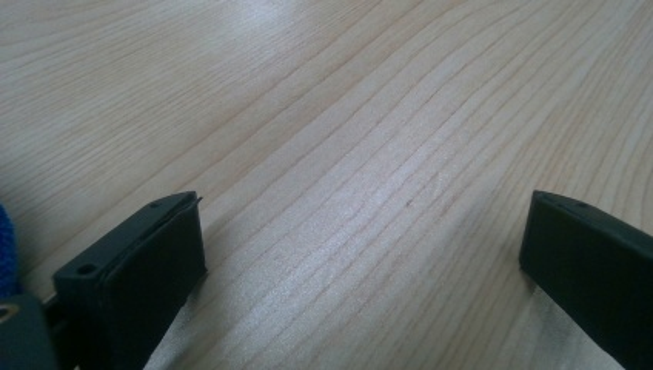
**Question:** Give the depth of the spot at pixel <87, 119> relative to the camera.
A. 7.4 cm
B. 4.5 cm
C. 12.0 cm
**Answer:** C

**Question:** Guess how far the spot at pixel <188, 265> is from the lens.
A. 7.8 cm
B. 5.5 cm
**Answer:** A

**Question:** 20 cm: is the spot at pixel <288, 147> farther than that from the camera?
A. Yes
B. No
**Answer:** B

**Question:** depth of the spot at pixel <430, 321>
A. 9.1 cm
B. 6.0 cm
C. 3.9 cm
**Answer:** A

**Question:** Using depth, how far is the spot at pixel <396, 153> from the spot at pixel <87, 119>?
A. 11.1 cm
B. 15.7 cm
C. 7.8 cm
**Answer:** A

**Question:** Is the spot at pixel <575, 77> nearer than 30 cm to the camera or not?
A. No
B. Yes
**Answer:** B

